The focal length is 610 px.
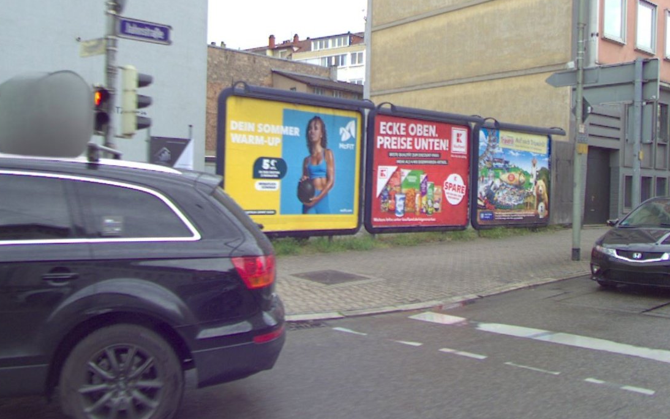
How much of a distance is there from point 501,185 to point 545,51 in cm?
730

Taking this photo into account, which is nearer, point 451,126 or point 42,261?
point 42,261

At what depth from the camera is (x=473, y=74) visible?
23.2m

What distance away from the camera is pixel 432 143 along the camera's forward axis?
15.3 metres

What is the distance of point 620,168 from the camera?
22.1m

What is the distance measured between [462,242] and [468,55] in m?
10.5

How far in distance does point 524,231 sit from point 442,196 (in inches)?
146

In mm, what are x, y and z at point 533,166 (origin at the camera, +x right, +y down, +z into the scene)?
(5738, -1216, 18162)

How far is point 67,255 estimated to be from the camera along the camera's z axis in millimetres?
3472

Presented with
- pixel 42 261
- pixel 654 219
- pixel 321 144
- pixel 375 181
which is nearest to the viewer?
pixel 42 261

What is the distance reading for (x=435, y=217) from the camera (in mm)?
15454

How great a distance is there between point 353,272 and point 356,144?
4.09 m

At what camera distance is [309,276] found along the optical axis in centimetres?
983

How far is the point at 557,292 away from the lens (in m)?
9.58

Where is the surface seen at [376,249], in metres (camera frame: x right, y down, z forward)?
(0.91, 0.84, 13.54)

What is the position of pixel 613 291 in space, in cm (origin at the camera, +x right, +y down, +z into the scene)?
(422, 120, 967)

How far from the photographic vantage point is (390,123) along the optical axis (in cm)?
1427

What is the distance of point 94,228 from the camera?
137 inches

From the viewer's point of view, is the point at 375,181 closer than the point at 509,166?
Yes

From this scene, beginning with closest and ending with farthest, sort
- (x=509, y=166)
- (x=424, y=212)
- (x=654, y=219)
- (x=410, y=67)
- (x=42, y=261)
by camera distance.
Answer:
(x=42, y=261)
(x=654, y=219)
(x=424, y=212)
(x=509, y=166)
(x=410, y=67)

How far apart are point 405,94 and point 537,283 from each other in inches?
649

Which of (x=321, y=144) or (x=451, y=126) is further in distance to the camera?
(x=451, y=126)

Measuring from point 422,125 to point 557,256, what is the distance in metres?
4.24
